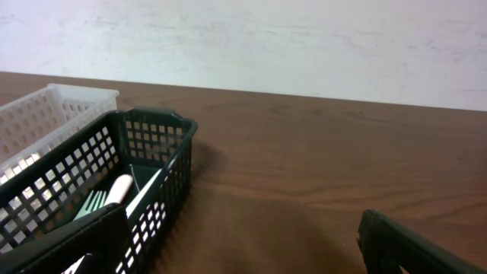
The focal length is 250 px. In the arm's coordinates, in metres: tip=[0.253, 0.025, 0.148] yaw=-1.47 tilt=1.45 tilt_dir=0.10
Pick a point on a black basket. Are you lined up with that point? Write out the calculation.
Black basket: at (134, 143)
Spot straight below the gripper: below the picture
Offset right in the picture ≈ -0.153 m
Offset up in the picture ≈ 0.226 m
Picture right, in the arm's axes = (cos(yaw), sin(yaw)) = (cos(-1.47), sin(-1.47)) = (0.101, -0.995)
Picture up, in the arm's axes = (-sin(yaw), cos(yaw)) = (0.995, 0.101)
Move = offset right * picture right + offset up * picture up = -0.153 * (0.101, -0.995) + 0.226 * (0.995, 0.101) = (0.209, 0.175) m
Goal = tip + move = (0.253, 0.025) + (0.209, 0.175) = (0.462, 0.200) m
Distance to move = sqrt(0.209^2 + 0.175^2) = 0.273 m
Lined up (within 0.02 m)? 0.273 >= 0.02, so no
